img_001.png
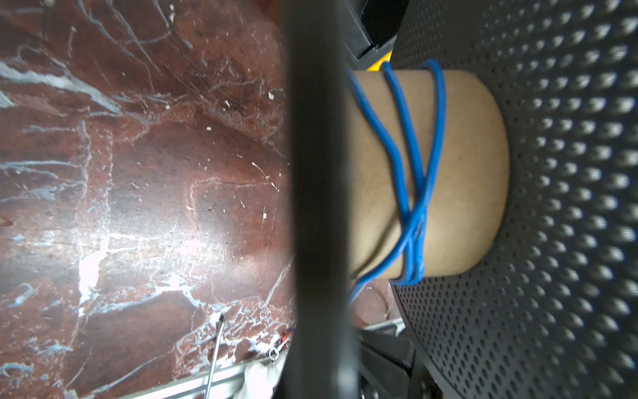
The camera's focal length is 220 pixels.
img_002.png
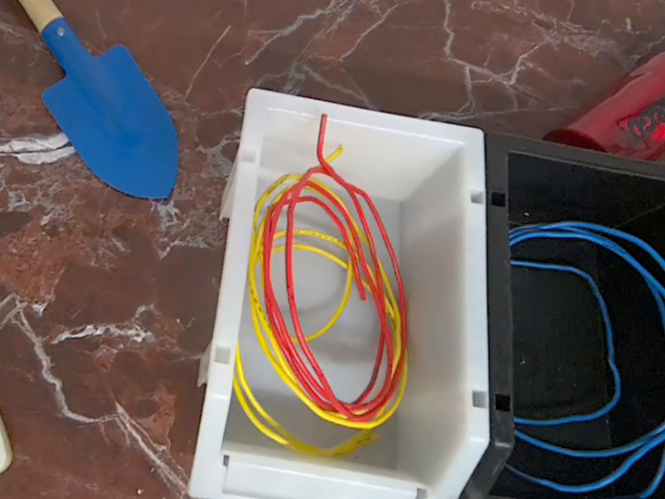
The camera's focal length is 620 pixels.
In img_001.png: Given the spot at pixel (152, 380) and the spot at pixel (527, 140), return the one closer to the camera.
spot at pixel (527, 140)

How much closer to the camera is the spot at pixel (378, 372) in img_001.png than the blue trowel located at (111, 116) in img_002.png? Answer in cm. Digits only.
17.7

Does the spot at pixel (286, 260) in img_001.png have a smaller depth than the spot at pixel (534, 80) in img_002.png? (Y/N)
Y.

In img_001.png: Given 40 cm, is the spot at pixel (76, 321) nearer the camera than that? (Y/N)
Y.

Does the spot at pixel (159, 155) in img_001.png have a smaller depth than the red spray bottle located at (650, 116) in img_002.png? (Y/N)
Y.

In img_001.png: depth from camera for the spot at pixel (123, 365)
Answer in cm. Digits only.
19.6

